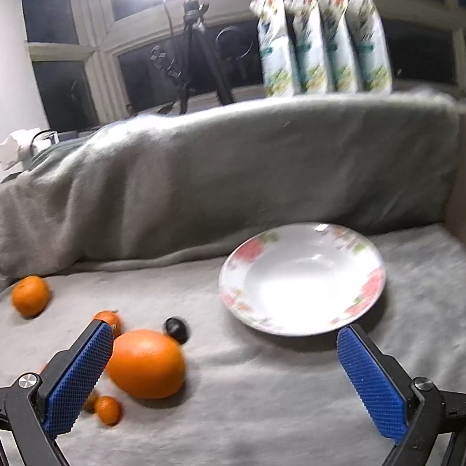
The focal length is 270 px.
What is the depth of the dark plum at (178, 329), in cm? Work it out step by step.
Actual size ≈ 3.1 cm
Edges: (165, 319), (188, 337)
Size in pixels = √((188 − 165)² + (337 − 319)²) = 29 px
Depth = focal length × actual size / size in pixels = 270 × 3.1 / 29 = 28.9 cm
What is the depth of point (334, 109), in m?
0.272
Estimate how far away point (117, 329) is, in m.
0.288
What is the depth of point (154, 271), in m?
0.391
